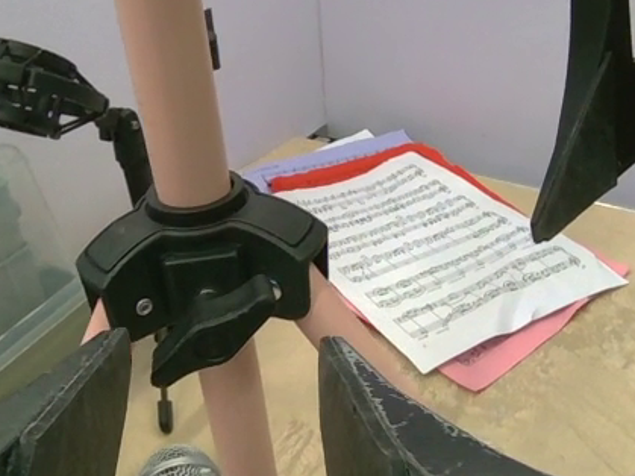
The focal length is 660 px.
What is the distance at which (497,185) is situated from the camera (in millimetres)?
726

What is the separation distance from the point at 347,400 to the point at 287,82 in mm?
767

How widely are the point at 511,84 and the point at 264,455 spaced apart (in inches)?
24.42

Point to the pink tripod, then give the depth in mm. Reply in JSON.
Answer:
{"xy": [168, 56], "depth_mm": 140}

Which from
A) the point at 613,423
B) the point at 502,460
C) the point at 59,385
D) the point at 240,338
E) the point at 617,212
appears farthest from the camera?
the point at 617,212

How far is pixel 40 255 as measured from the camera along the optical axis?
1.299 ft

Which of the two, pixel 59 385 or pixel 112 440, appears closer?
pixel 59 385

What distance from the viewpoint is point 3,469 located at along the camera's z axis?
7.3 cm

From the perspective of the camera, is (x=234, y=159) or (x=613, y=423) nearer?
(x=613, y=423)

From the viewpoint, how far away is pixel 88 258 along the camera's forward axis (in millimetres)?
157

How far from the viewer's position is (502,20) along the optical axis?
71.1 cm

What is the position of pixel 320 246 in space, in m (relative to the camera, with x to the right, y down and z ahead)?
(0.000, 0.002, 0.163)

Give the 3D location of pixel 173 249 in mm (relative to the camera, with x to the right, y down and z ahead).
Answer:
(-35, 3, 157)

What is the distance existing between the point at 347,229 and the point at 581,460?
0.307 meters

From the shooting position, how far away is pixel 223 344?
0.509 ft

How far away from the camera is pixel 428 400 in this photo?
0.465 meters

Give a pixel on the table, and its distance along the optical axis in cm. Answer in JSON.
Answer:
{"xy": [575, 435], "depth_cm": 43.3}

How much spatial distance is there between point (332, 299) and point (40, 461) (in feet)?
0.327

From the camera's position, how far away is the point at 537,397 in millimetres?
462
